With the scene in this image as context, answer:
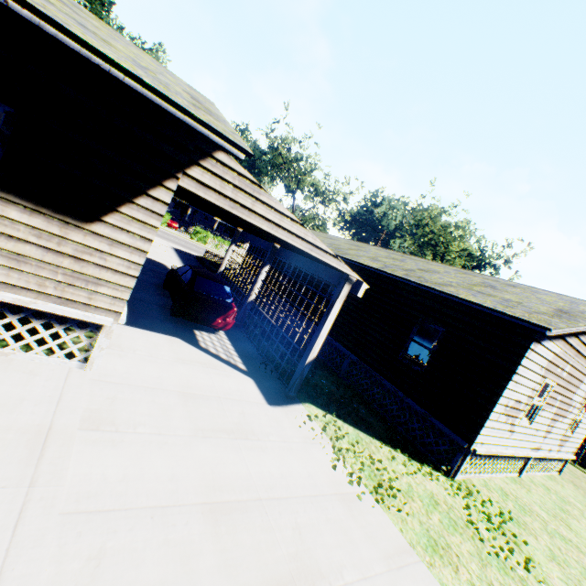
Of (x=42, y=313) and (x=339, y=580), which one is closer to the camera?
(x=339, y=580)

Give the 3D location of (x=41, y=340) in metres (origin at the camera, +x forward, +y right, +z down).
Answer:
(5.51, -4.73, 0.89)

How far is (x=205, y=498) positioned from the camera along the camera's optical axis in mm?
3955

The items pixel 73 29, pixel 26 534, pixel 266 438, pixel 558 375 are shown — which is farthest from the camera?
pixel 558 375

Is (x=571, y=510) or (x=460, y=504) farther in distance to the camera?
(x=571, y=510)

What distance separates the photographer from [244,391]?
7199mm

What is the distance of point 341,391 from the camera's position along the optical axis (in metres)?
10.5

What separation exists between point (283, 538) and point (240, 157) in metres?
5.25

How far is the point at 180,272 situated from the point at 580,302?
14.3 meters

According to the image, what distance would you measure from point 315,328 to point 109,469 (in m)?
10.9

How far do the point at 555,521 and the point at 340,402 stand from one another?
268 inches

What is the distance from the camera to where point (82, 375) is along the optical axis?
511cm

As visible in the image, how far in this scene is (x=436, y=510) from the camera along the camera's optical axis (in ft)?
20.3

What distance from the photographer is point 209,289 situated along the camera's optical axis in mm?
9812

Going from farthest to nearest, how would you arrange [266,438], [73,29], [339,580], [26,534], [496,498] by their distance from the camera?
[496,498], [266,438], [339,580], [73,29], [26,534]

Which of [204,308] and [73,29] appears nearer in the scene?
[73,29]

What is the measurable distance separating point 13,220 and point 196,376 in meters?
4.35

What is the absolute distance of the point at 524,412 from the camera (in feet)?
28.4

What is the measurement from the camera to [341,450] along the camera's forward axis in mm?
6594

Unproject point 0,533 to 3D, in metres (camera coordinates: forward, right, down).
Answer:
(2.67, -2.66, 2.19)

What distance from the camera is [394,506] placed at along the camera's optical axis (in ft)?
18.4

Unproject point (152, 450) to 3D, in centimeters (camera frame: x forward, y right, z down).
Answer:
(430, -206, 231)

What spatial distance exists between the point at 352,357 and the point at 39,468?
985 cm
